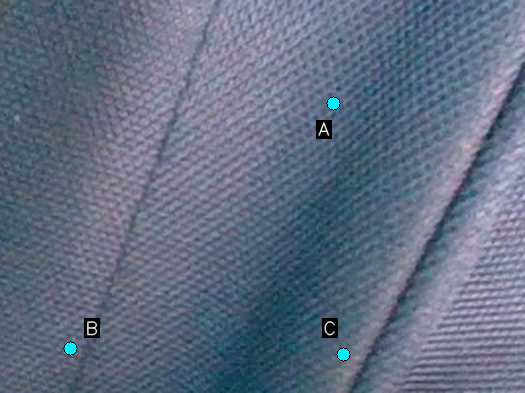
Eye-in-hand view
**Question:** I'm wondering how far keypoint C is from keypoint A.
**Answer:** 2.6cm

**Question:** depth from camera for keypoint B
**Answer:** 8.5cm

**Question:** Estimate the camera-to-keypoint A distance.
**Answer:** 8.0cm

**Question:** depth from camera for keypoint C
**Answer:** 7.7cm

